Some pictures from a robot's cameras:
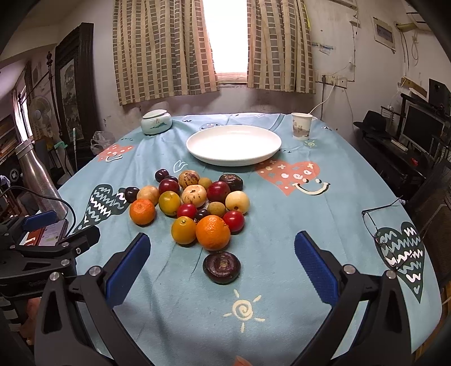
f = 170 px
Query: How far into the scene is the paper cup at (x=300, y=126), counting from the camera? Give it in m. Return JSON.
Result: {"estimate_m": 0.484}
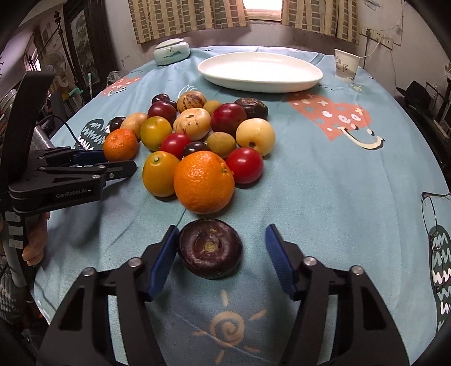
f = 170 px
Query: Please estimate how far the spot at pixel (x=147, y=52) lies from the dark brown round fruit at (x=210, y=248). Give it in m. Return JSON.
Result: {"estimate_m": 1.606}
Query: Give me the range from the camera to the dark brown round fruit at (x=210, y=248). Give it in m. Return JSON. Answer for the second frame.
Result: {"estimate_m": 0.103}
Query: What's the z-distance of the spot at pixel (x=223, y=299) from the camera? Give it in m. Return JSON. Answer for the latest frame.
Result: {"estimate_m": 0.095}
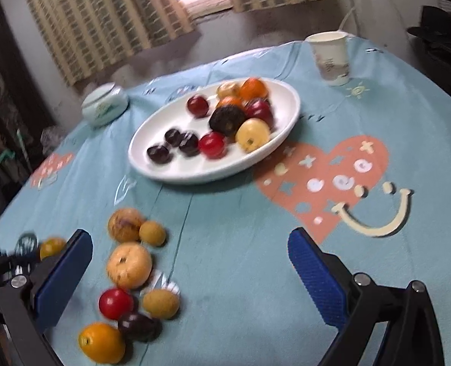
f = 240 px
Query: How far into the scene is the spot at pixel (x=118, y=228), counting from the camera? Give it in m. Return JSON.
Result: {"estimate_m": 0.217}
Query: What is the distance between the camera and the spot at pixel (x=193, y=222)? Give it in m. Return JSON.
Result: {"estimate_m": 0.236}
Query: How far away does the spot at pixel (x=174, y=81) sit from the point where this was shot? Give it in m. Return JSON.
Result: {"estimate_m": 0.586}
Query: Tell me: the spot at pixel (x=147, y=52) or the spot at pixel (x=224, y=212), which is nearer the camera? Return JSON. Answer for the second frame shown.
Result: {"estimate": "spot at pixel (x=224, y=212)"}
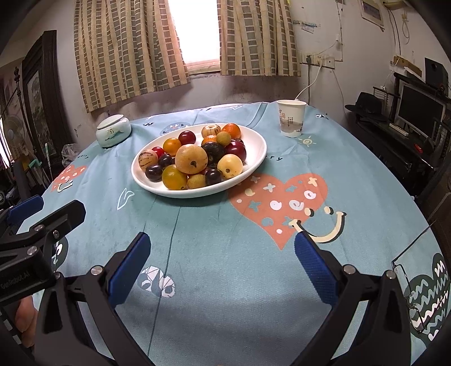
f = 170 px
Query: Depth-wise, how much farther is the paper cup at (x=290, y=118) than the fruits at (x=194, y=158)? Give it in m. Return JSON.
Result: {"estimate_m": 0.122}
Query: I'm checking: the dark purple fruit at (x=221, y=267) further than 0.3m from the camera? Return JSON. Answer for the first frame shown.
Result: {"estimate": false}
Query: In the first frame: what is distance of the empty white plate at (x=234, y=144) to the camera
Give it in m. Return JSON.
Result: {"estimate_m": 0.497}
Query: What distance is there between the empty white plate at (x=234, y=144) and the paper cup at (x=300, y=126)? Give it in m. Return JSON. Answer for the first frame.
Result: {"estimate_m": 0.224}
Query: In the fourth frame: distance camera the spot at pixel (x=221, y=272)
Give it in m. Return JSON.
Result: {"estimate_m": 0.164}
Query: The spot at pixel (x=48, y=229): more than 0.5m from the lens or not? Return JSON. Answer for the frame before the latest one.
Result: {"estimate": false}
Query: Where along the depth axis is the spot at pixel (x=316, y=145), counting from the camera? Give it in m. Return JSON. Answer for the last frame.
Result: {"estimate_m": 0.328}
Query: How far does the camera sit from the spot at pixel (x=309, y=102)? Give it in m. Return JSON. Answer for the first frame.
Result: {"estimate_m": 1.071}
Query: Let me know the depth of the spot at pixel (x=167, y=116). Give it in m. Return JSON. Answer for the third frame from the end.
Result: {"estimate_m": 0.201}
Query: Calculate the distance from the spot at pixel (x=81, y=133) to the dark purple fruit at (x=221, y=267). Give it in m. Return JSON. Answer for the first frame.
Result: {"estimate_m": 1.849}
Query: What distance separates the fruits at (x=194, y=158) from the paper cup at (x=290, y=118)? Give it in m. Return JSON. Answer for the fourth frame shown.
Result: {"estimate_m": 0.255}
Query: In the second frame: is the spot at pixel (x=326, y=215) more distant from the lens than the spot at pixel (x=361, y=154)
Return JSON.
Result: {"estimate": false}
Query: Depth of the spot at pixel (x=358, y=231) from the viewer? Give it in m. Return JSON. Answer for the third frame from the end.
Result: {"estimate_m": 0.107}
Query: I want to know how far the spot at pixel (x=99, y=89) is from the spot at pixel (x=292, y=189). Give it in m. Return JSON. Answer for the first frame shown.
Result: {"estimate_m": 1.855}
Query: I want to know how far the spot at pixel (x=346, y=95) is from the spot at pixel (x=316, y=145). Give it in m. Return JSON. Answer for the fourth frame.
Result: {"estimate_m": 1.059}
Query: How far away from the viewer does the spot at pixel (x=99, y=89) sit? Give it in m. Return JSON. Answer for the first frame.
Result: {"estimate_m": 1.182}
